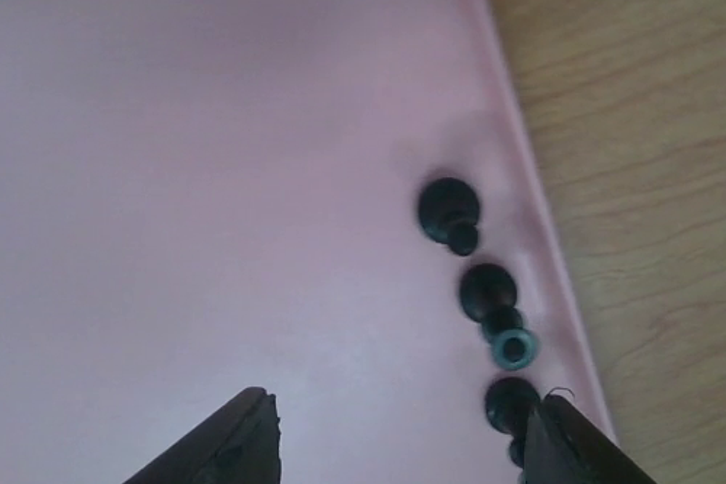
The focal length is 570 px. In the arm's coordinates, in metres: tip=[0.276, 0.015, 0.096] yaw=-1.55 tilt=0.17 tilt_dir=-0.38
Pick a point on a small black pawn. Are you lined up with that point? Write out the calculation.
Small black pawn: at (447, 207)
Where the gripper would land: (391, 256)
Gap right in the image ≈ 0.015 m
Gap up in the image ≈ 0.018 m
Image right, in the arm's axes = (cos(yaw), sin(yaw)) = (cos(-1.55), sin(-1.55)) = (0.021, -1.000)
Image up, in the arm's axes = (-sin(yaw), cos(yaw)) = (1.000, 0.021)
Move = gap right × image right + gap up × image up = 0.015 × (0.021, -1.000) + 0.018 × (1.000, 0.021) = (0.018, -0.015) m
Target = tip + move = (0.276, 0.015) + (0.018, -0.015) = (0.294, 0.000) m
Length of the move = √(0.018² + (-0.015)²) = 0.023 m
Lined up (within 0.02 m)? 0.023 ≥ 0.02, so no
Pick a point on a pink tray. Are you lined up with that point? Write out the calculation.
Pink tray: at (208, 80)
Where the gripper would land: (391, 256)
Gap right in the image ≈ -0.051 m
Gap up in the image ≈ 0.053 m
Image right, in the arm's axes = (cos(yaw), sin(yaw)) = (cos(-1.55), sin(-1.55)) = (0.021, -1.000)
Image up, in the arm's axes = (-sin(yaw), cos(yaw)) = (1.000, 0.021)
Move = gap right × image right + gap up × image up = -0.051 × (0.021, -1.000) + 0.053 × (1.000, 0.021) = (0.052, 0.052) m
Target = tip + move = (0.276, 0.015) + (0.052, 0.052) = (0.328, 0.067) m
Length of the move = √(0.052² + 0.052²) = 0.074 m
Lined up (within 0.02 m)? 0.074 ≥ 0.02, so no
